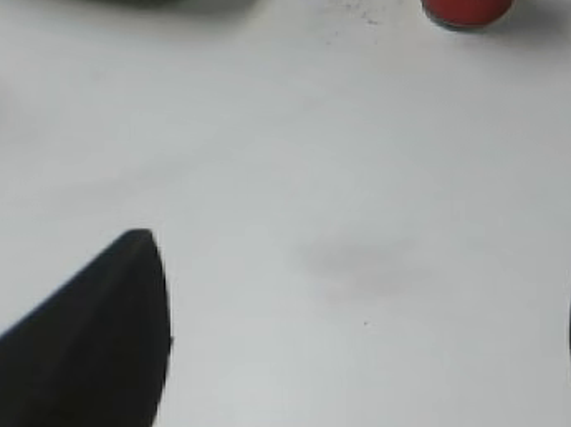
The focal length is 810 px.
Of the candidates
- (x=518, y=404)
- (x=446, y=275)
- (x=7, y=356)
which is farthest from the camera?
(x=446, y=275)

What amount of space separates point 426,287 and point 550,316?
0.06 metres

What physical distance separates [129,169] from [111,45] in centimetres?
9.3

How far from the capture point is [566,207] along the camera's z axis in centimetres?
37.6

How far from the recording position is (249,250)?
0.39 metres

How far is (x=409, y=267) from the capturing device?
370 mm

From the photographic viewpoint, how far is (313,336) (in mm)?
358

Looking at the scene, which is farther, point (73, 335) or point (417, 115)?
point (417, 115)

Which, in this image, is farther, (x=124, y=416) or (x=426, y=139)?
(x=426, y=139)

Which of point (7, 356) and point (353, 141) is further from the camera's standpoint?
point (353, 141)

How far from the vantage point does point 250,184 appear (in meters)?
0.41

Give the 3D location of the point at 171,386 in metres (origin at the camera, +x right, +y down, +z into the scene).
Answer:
(-0.046, 0.070, 0.354)

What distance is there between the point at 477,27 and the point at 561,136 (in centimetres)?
8.9

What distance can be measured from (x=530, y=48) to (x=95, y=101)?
0.24 meters

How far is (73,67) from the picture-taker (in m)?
0.47

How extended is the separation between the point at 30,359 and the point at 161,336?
34mm

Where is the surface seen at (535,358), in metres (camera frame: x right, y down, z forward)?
(0.104, 0.061, 0.339)

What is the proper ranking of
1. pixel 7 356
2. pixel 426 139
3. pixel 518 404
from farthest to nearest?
pixel 426 139
pixel 518 404
pixel 7 356

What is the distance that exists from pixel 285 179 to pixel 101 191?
0.09 m

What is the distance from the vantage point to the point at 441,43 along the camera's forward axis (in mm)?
445

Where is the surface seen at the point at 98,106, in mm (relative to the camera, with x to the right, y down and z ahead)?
(-100, -58, 449)

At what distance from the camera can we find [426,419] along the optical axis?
33.2cm

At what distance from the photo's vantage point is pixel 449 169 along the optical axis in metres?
0.40
